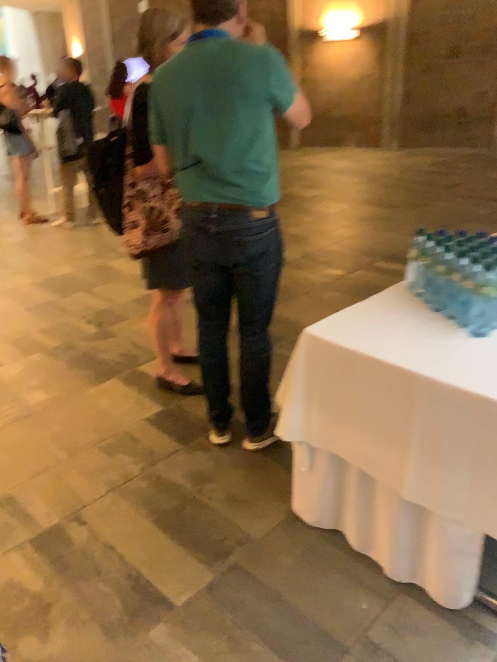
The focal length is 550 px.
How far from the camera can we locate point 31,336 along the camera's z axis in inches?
135

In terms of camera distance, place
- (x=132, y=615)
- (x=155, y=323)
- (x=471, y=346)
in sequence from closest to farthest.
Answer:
(x=471, y=346), (x=132, y=615), (x=155, y=323)

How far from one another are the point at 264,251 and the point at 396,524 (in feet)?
3.26

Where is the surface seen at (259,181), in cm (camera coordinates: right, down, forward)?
(4, -48, 185)

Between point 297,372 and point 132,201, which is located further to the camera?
point 132,201

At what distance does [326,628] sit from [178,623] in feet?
1.39

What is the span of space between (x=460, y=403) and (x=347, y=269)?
2.95m

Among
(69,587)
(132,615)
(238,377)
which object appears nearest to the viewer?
(132,615)

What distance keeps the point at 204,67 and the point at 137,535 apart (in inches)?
62.2

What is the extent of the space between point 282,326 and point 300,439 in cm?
51

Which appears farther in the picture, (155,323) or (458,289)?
(155,323)

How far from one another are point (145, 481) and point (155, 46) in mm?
1803

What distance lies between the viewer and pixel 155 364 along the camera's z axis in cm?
303

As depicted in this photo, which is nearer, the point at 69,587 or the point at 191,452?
the point at 69,587

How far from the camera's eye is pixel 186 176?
2057 millimetres

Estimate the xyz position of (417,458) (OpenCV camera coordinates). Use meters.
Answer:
(0.47, 0.37, 1.51)

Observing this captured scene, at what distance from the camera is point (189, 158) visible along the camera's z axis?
203 centimetres

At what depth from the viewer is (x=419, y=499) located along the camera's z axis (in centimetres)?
155

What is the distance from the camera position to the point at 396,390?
1.50 metres

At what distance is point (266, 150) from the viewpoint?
1815 millimetres

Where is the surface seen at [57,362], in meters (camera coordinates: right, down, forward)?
(-1.07, 0.22, 3.10)

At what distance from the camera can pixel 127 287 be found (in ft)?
13.7

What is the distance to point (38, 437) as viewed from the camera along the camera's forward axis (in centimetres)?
244
